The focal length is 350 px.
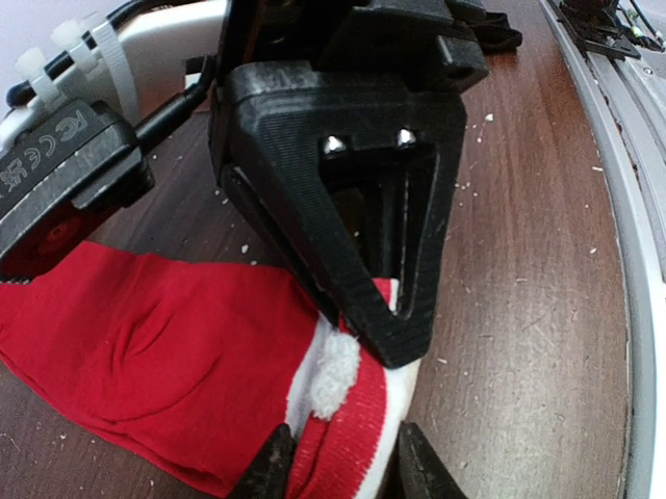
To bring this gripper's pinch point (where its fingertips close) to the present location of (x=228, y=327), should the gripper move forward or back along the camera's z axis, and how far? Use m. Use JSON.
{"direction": "forward", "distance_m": 0.028}

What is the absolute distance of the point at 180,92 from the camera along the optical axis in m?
0.09

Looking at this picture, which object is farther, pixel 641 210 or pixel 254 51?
pixel 641 210

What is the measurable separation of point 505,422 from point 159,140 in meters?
0.14

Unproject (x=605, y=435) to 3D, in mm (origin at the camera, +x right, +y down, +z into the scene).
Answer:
(89, 60, 85)

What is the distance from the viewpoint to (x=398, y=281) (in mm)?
100

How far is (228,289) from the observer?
13.2cm

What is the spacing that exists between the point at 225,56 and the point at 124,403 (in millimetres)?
124

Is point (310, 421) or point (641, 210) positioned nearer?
point (310, 421)

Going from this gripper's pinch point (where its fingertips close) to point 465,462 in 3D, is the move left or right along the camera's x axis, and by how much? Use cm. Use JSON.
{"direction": "right", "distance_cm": 3.8}

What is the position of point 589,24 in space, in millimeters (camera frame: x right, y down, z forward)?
(249, -237, 236)

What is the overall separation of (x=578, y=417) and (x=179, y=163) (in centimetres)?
24.0

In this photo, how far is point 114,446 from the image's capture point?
4.21 inches

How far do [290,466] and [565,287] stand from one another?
0.381ft

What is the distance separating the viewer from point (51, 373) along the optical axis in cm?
11.9

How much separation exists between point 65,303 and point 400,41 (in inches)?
7.35

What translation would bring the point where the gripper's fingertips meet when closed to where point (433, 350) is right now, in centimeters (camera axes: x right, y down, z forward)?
(3.0, -2.1, 2.1)

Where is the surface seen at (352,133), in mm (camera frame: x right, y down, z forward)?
(2, -29, 77)

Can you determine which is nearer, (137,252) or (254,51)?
(254,51)

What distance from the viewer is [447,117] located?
8.8cm

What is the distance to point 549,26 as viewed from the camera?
0.860 feet

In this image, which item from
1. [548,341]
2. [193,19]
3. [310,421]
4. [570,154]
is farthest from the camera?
[570,154]

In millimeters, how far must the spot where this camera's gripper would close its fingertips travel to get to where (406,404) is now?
20

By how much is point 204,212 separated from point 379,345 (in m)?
0.12

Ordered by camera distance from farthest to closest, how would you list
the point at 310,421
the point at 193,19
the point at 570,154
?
the point at 570,154 → the point at 310,421 → the point at 193,19

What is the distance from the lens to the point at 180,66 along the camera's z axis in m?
0.08

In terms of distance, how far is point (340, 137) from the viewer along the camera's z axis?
7.6 centimetres
